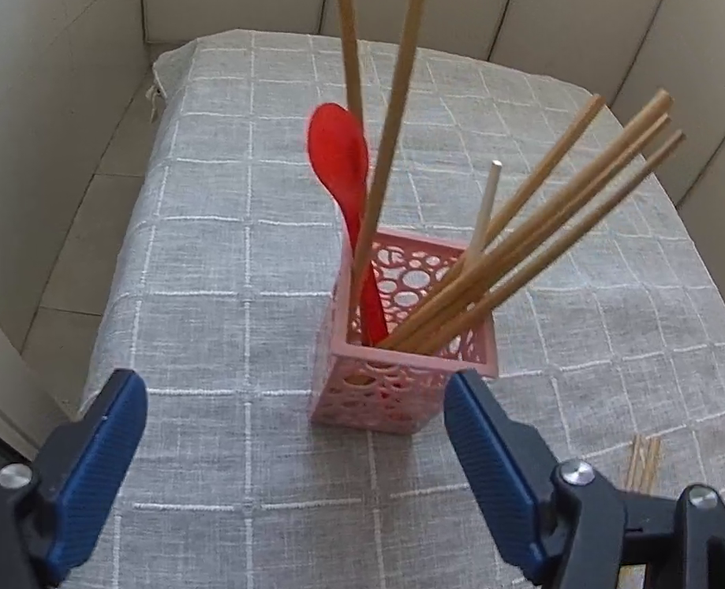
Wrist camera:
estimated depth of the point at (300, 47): 0.51 m
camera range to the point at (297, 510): 0.24 m
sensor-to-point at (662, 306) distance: 0.39 m
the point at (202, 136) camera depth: 0.39 m
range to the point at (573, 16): 0.89 m
